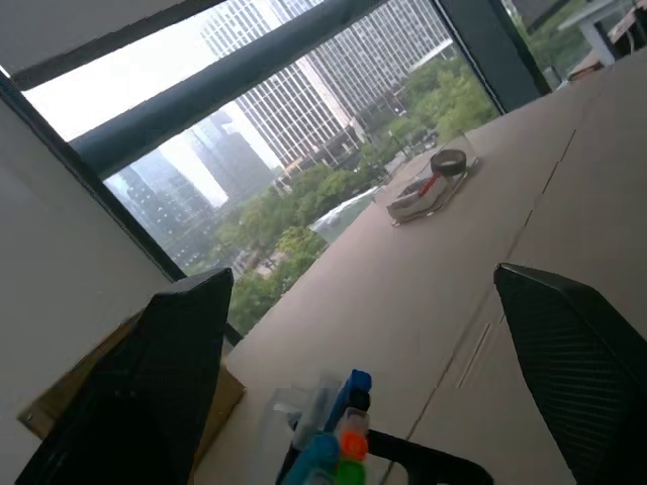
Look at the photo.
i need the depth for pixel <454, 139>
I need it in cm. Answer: Roughly 59.9 centimeters from the viewpoint.
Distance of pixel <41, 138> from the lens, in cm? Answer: Looks like 75.2 centimeters.
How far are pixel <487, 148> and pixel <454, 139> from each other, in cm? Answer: Approximately 8.0 centimeters.
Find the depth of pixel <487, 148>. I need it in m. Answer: 0.642 meters or so.
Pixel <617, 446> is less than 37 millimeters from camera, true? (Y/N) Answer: N
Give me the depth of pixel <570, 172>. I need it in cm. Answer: 38.6 centimeters from the camera.
